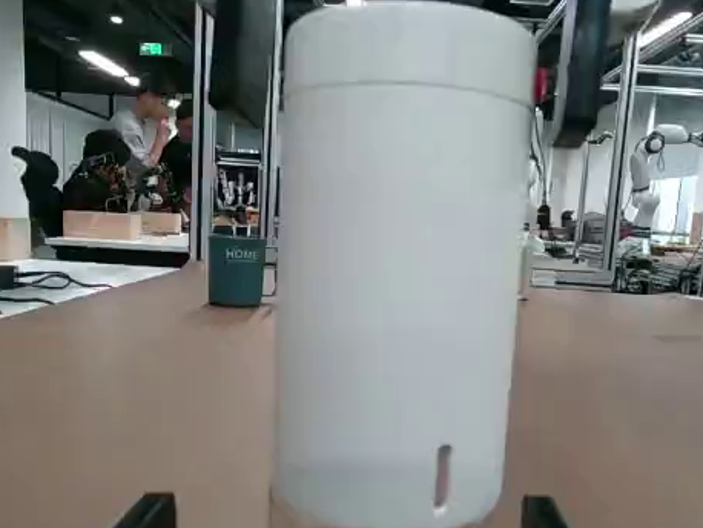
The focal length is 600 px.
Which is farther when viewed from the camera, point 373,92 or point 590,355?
point 590,355

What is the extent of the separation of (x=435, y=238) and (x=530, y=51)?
0.05 m

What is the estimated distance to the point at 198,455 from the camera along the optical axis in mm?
334

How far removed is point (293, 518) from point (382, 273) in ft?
0.20

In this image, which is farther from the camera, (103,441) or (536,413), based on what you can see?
(536,413)

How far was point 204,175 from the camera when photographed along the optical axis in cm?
133.9

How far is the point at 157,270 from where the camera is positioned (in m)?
1.27

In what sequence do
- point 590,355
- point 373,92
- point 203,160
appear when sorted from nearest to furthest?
point 373,92 < point 590,355 < point 203,160

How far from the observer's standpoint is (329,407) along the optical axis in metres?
0.12

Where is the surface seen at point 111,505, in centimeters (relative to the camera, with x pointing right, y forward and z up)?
(-11.1, 27.3, -11.2)

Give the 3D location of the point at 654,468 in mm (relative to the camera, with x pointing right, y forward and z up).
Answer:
(183, 340, -124)

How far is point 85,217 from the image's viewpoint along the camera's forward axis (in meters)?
2.23

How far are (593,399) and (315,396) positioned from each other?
0.42 metres

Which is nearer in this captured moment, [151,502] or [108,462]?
[151,502]

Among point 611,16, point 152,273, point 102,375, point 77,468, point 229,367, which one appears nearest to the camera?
point 611,16

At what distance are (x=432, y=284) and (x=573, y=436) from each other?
12.77 inches

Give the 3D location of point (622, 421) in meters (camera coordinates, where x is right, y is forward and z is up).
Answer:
(0.202, 0.425, -0.117)

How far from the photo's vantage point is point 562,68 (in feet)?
0.48

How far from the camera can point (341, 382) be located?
0.405 ft

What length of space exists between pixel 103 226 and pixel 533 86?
2297 millimetres

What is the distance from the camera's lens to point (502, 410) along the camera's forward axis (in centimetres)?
13.5

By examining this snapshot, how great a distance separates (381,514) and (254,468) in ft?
0.70

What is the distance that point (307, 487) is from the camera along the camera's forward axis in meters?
0.13
